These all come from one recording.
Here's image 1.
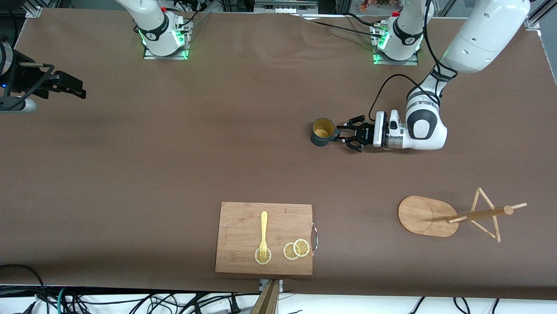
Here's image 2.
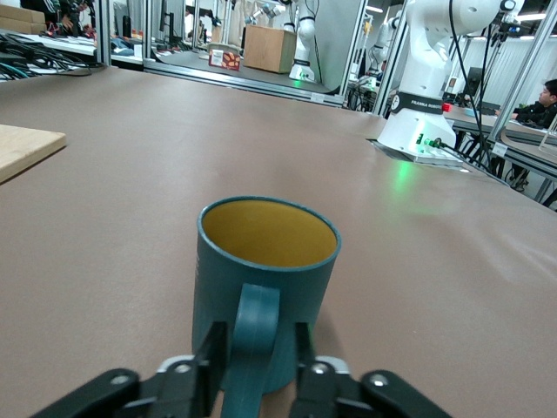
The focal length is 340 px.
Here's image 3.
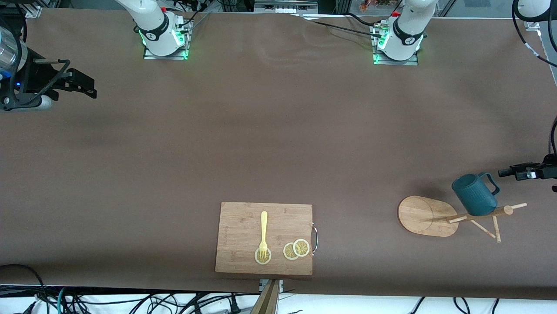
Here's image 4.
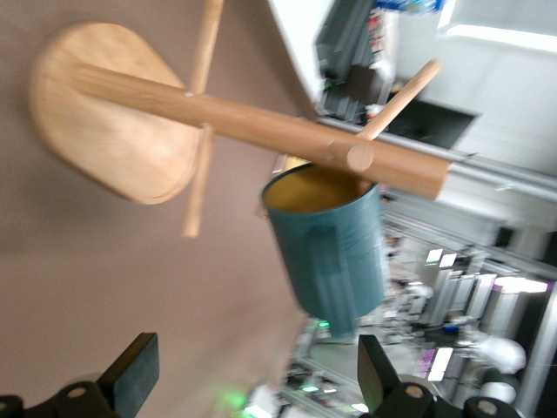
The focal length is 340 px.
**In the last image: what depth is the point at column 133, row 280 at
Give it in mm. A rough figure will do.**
430 mm

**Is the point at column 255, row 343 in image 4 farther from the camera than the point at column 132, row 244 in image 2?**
yes

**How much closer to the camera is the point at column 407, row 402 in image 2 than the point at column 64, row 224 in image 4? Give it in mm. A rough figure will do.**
214 mm

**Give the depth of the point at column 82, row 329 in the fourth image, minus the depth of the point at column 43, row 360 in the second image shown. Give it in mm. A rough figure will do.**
183 mm

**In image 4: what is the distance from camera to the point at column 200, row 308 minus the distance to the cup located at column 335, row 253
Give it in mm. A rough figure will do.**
431 mm

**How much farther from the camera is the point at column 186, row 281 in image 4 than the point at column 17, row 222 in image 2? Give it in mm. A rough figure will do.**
248 mm

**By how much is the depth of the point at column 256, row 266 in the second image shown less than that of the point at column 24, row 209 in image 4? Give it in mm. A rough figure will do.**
127 mm

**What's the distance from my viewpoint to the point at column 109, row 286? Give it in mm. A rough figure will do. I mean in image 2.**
256 mm

